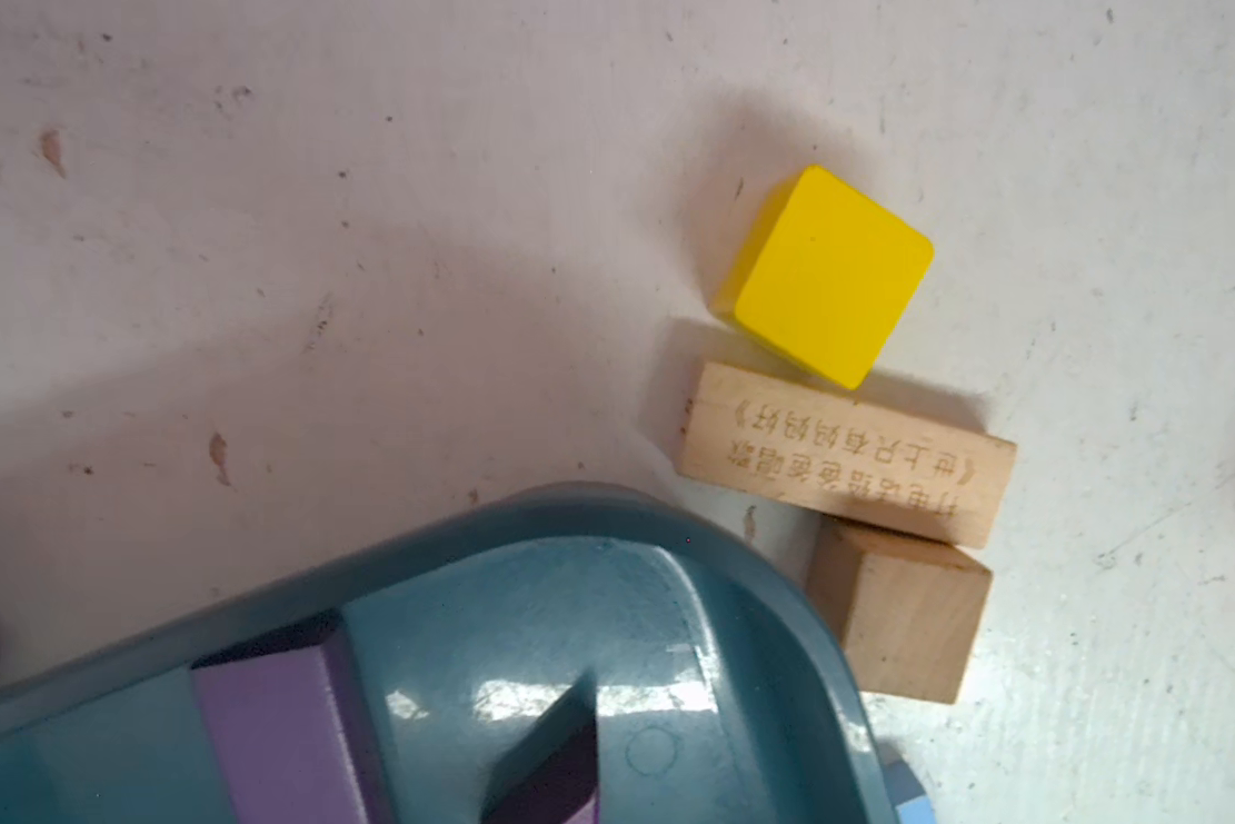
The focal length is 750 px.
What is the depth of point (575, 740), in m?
0.189
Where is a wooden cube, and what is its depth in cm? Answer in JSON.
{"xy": [897, 612], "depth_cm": 15.8}
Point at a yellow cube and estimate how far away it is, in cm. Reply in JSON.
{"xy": [825, 275], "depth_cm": 13.9}
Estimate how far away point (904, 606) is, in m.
0.158
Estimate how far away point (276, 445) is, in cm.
16.7
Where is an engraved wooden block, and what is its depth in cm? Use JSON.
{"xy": [847, 457], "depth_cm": 16.4}
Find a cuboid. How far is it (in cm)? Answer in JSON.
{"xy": [292, 781], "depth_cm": 16.9}
